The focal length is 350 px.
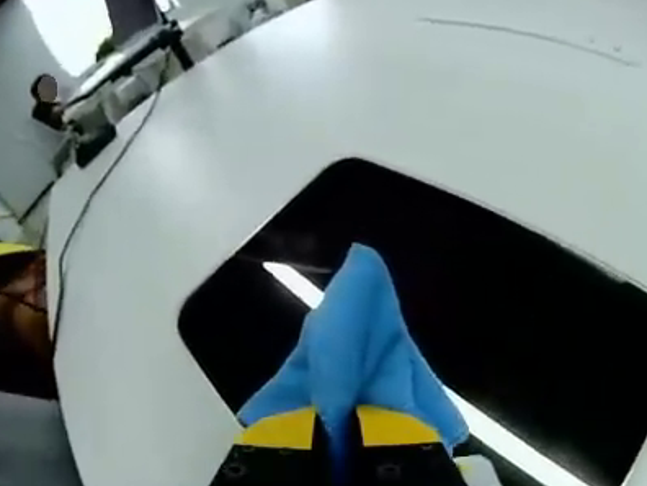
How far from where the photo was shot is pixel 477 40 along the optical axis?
0.32 meters

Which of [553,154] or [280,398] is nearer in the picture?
[280,398]

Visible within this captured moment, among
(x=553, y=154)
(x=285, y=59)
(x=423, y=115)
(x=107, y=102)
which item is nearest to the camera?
(x=553, y=154)

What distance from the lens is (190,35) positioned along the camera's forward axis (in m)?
1.65

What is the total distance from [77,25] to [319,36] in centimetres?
437.3

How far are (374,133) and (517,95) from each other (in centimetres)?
12.4

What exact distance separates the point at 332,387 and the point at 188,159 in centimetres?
29.8

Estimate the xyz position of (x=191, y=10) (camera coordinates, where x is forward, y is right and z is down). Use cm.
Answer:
(360.5, -173.2, -310.5)

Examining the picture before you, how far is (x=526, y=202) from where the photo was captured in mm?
167

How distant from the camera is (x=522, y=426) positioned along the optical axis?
0.325 ft

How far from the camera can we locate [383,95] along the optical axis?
11.13 inches

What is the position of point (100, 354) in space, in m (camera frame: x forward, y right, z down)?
(0.201, -0.160, 0.078)

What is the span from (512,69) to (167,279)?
341 millimetres

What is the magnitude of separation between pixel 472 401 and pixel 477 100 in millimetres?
224

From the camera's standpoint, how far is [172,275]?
0.23m

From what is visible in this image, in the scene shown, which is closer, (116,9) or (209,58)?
(209,58)

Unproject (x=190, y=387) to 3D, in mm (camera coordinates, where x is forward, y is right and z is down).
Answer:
(163, -71, 76)

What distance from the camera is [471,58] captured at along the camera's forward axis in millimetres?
289

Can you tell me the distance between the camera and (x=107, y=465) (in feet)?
0.47

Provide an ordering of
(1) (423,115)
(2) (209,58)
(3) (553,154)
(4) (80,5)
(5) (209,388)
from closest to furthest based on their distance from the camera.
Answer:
1. (5) (209,388)
2. (3) (553,154)
3. (1) (423,115)
4. (2) (209,58)
5. (4) (80,5)

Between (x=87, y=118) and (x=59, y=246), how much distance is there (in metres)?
1.99

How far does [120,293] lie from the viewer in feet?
0.77

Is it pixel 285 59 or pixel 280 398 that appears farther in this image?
pixel 285 59
